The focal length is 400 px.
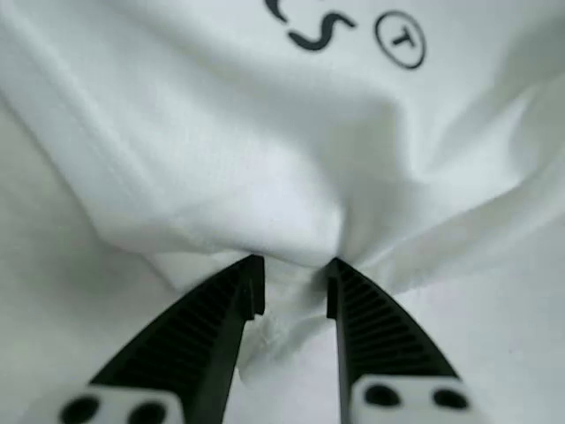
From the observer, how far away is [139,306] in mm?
120

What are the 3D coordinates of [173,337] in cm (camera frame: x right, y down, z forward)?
(-3.2, 3.7, 11.7)

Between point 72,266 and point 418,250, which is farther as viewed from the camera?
point 418,250

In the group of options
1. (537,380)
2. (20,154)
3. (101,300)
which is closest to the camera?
(20,154)

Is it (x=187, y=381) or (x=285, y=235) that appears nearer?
(x=187, y=381)

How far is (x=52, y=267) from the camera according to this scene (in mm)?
112

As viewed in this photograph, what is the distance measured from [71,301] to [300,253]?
0.081 metres

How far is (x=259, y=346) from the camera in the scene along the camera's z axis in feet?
0.441

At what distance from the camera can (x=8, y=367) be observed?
130 millimetres

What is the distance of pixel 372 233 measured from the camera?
15.9 centimetres

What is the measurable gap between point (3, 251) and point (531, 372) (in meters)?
0.176

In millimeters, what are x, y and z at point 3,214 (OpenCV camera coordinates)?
(-73, 1, 104)

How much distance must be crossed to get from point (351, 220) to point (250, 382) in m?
0.071

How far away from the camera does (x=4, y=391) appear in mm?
135

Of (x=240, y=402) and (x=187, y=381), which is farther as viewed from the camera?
(x=240, y=402)

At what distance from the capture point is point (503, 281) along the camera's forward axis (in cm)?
12.4

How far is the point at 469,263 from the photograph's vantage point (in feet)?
0.402

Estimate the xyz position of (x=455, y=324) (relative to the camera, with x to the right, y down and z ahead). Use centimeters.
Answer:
(5.7, 3.7, 13.1)

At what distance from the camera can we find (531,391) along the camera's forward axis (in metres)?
0.149

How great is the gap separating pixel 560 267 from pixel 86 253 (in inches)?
5.50

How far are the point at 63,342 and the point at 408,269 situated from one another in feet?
0.414

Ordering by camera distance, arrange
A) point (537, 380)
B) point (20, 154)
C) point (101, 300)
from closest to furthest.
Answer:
point (20, 154)
point (101, 300)
point (537, 380)
